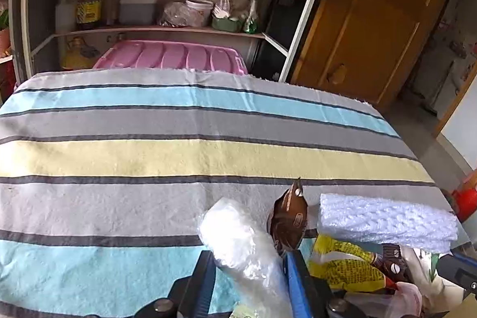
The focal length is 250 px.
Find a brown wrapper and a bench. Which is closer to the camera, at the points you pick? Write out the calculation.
Brown wrapper: at (289, 218), depth: about 15.1 cm
Bench: at (130, 156), depth: about 18.5 cm
Depths: 15.1 < 18.5
Closer to the camera: brown wrapper
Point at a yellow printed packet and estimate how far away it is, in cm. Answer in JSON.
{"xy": [346, 263], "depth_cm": 14.7}
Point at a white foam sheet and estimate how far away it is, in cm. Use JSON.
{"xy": [387, 222], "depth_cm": 14.5}
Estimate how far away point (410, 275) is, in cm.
14.9
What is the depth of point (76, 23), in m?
0.67
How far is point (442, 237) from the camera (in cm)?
13.6
